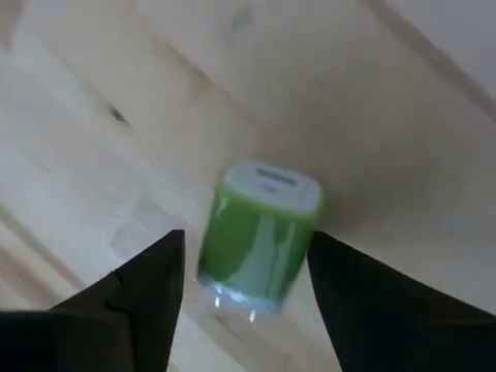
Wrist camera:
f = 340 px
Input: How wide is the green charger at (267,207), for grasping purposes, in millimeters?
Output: About 26 millimeters
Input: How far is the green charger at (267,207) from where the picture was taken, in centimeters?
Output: About 8.4 centimeters
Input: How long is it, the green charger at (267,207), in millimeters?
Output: About 41 millimeters
